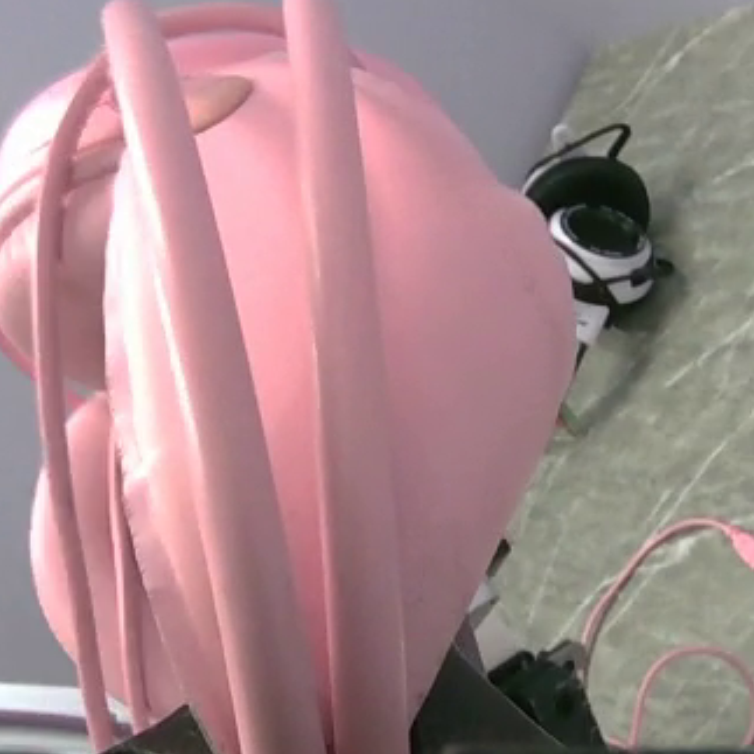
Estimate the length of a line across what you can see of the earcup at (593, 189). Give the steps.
Physical size ≈ 9.0 cm
Endpoints: (531, 182), (647, 196)
Size in pixels = √((647 - 531)² + (196 - 182)²) = 117 px
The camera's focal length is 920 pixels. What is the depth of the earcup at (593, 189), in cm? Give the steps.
Distance = focal length · physical size / size in pixels = 920 · 9.0 / 117 = 70.8 cm
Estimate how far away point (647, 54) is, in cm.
84.7
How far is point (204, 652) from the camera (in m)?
0.07
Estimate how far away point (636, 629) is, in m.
0.59
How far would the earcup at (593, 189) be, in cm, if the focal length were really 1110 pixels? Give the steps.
Distance = focal length · physical size / size in pixels = 1110 · 9.0 / 117 = 85.4 cm
